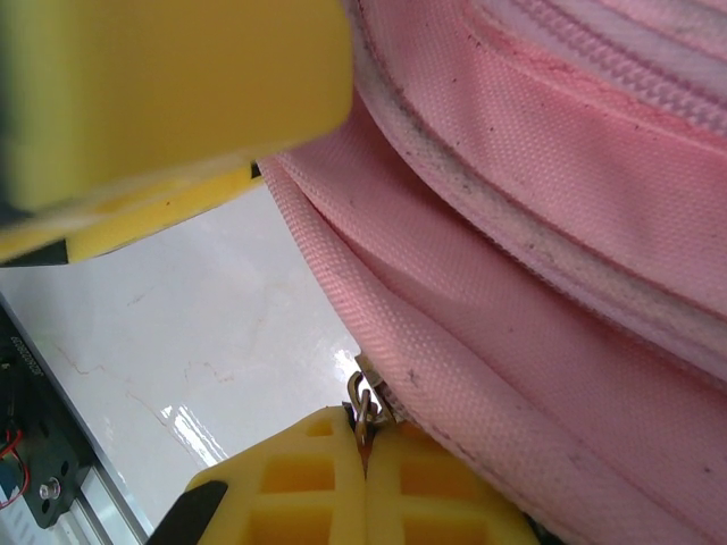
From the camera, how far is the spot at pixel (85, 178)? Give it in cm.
around 3.4 cm
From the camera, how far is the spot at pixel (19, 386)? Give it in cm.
around 31.4 cm
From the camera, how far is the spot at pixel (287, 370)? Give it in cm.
around 21.4 cm
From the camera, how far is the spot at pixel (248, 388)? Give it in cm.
around 22.6 cm
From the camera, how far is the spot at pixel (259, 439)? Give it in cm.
around 22.2 cm
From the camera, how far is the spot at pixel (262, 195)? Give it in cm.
around 22.5 cm
